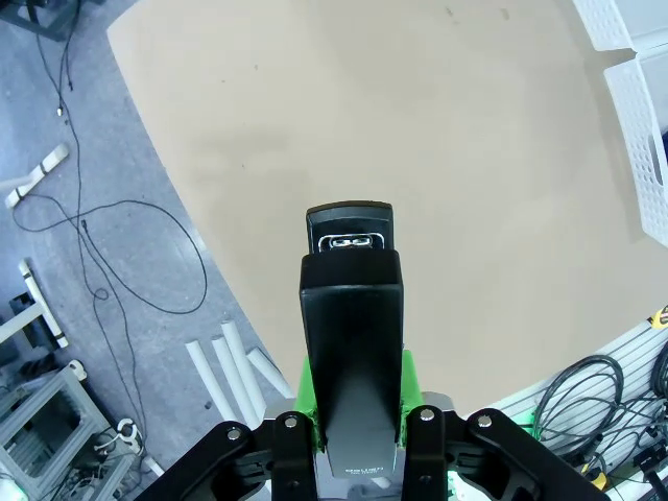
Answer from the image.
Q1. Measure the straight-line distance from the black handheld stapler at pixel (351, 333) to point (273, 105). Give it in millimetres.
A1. around 285 mm

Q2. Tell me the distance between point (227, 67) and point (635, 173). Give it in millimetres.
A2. around 440 mm

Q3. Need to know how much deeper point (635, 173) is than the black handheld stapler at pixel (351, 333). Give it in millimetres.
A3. around 215 mm

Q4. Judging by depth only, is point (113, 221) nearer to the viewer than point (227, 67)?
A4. no

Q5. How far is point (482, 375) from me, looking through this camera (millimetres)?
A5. around 412 mm

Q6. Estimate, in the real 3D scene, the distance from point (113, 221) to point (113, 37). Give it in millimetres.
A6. around 1202 mm

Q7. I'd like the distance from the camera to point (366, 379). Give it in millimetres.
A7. around 108 mm

